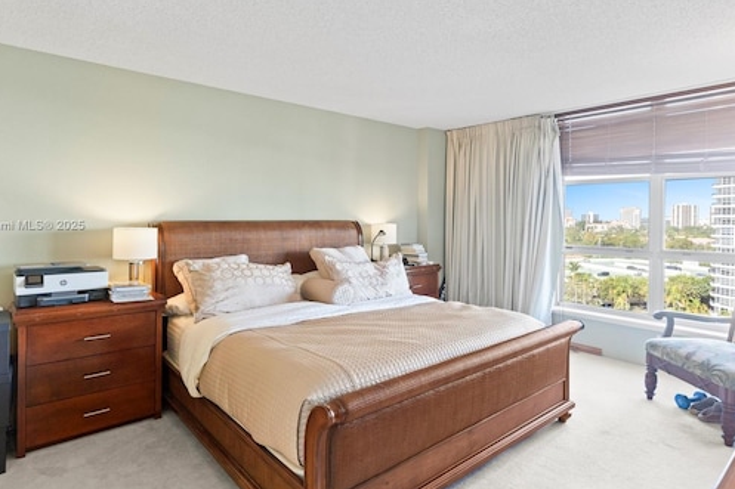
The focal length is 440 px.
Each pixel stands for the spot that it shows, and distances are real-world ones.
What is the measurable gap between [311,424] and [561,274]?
3787mm

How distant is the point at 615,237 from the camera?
4319 millimetres

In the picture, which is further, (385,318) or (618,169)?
(618,169)

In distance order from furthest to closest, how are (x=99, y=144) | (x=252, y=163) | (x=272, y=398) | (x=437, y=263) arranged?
(x=437, y=263)
(x=252, y=163)
(x=99, y=144)
(x=272, y=398)

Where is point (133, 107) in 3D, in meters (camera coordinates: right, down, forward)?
(-1.75, -1.03, 3.25)

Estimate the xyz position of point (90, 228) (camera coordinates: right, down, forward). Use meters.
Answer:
(-1.97, -0.12, 3.13)

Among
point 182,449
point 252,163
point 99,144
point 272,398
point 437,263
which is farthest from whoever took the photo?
point 437,263

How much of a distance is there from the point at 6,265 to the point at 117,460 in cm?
148

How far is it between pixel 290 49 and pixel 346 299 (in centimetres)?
178

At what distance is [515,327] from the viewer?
9.10 ft

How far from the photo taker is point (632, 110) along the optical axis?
3983mm

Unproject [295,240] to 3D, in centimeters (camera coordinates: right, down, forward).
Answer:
(-67, -5, 405)

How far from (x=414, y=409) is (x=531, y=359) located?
0.98 meters

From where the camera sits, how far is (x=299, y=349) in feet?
7.19

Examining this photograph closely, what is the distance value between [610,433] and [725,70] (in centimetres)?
264

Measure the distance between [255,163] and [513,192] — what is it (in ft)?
8.79

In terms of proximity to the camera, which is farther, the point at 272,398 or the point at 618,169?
the point at 618,169

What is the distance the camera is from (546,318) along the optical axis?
4.53 m

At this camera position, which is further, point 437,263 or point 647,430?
point 437,263

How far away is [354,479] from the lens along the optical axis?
181 centimetres

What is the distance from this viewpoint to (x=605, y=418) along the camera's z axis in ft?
9.76

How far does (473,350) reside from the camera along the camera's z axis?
2.45 m

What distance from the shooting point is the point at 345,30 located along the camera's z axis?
248 cm
